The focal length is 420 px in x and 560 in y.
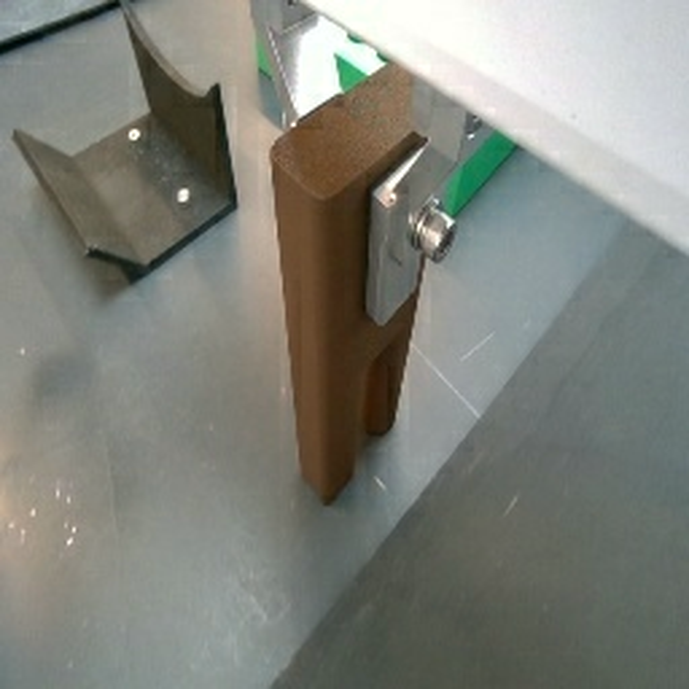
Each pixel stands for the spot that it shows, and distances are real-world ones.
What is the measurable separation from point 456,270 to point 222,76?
0.267 metres

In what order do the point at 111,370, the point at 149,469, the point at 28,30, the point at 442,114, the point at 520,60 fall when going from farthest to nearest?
the point at 28,30 → the point at 111,370 → the point at 149,469 → the point at 442,114 → the point at 520,60

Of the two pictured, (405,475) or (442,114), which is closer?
(442,114)

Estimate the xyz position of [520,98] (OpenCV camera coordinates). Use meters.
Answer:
(0.030, -0.030, 0.067)

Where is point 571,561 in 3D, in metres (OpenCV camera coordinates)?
(0.081, 0.056, 0.143)

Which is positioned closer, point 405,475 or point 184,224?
point 405,475

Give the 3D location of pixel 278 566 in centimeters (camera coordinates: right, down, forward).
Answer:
(-2.9, 8.3, 20.9)

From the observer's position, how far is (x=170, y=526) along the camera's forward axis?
216mm

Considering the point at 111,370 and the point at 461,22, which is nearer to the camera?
the point at 461,22

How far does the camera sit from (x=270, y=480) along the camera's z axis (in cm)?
22.9

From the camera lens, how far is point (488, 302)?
286mm

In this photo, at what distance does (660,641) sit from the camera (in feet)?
0.369

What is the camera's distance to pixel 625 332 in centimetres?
21.9

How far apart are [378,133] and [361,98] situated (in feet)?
0.044

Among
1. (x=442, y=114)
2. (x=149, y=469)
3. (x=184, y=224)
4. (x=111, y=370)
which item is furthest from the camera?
(x=184, y=224)

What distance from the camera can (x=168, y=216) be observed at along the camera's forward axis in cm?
30.6

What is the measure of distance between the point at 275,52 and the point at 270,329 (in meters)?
0.159

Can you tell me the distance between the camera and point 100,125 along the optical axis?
0.363 m

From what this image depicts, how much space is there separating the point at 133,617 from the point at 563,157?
22.2 cm

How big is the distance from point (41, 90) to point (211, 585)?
1.257 feet

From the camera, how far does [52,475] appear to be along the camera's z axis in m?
0.226

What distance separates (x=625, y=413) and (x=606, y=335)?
0.059 m

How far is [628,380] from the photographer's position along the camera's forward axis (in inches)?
7.54
